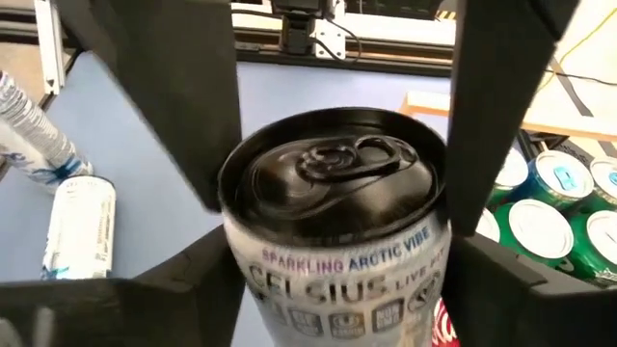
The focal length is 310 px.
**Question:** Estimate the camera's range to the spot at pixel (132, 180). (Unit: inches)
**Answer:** Approx. 16.0 inches.

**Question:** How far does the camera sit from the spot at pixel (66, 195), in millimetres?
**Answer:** Approx. 325 millimetres.

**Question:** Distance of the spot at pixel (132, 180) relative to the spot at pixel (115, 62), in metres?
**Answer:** Approx. 0.396 metres.

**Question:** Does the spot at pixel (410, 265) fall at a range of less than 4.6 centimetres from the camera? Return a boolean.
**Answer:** False

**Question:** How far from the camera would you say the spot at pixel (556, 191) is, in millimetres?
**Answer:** Approx. 281 millimetres.

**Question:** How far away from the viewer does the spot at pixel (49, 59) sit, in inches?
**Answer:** Approx. 17.8 inches.

